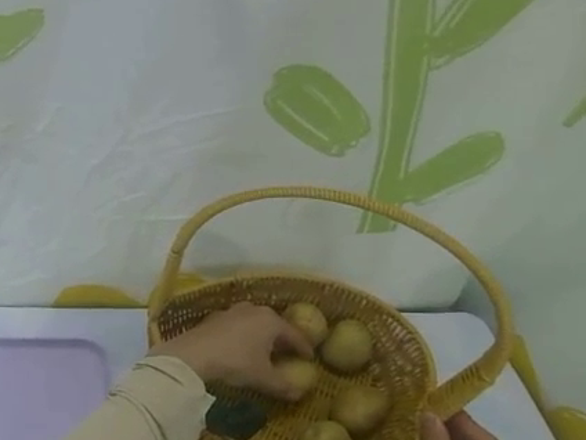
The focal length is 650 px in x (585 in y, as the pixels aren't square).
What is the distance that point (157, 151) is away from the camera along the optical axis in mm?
577

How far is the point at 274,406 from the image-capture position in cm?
65.5

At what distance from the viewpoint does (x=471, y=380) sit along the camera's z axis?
0.554 metres

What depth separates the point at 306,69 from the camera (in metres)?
0.570

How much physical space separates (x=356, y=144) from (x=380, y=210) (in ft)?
0.563

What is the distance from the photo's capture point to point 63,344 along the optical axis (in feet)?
2.130

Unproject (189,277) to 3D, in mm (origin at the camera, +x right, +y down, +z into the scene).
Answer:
(-108, 69, 702)

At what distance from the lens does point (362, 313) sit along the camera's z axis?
27.47 inches

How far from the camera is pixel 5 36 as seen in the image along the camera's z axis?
1.528 ft

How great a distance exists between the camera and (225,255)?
687 mm

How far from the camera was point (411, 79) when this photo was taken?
60.3cm

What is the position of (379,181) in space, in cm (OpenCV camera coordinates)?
(7.5, -3.9, 67.2)

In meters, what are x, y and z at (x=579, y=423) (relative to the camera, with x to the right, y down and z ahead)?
(0.257, 0.217, 0.729)
